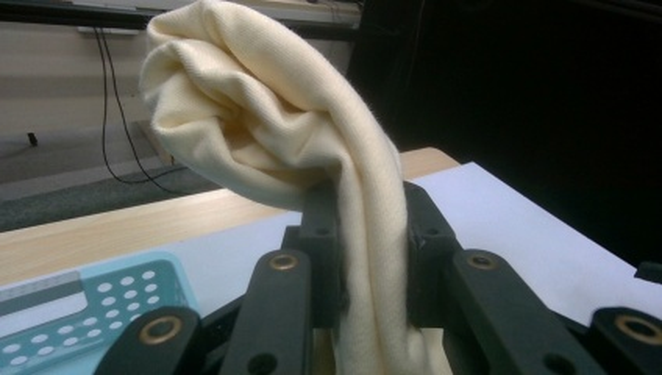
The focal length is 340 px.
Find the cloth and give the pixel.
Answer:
(258, 124)

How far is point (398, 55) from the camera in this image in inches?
58.00

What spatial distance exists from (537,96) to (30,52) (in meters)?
1.546

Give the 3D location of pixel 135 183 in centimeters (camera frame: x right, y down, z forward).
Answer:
(-78.5, -1.6, 134.8)

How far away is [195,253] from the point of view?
38.1 cm

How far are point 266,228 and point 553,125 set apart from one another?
37.78 inches

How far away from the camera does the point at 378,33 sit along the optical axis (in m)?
1.373

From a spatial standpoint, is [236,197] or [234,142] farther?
[236,197]

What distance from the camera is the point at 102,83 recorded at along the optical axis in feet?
3.837

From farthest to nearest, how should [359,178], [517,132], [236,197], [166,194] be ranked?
[166,194] > [517,132] > [236,197] > [359,178]

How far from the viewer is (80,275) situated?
0.796 ft

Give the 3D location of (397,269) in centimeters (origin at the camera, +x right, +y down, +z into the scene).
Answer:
(1.5, 1.9, 7.9)

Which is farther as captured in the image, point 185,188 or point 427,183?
point 185,188

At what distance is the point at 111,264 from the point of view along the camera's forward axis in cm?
25.5

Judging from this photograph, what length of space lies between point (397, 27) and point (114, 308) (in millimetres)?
1444

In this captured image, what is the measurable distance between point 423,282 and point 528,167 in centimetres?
117.1

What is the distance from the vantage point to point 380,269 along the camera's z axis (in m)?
0.079

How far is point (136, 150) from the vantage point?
57.71 inches
